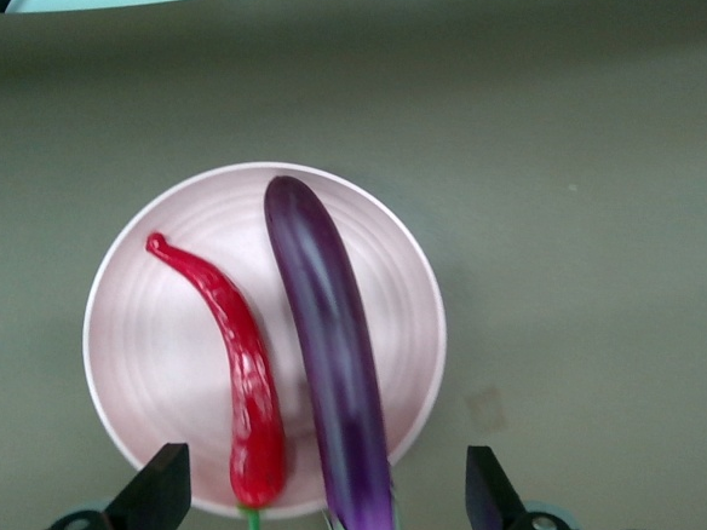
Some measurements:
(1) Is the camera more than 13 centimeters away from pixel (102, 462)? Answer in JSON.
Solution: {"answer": true}
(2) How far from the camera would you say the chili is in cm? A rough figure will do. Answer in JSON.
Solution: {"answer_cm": 27}
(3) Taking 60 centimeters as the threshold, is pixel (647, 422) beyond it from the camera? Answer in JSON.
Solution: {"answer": false}
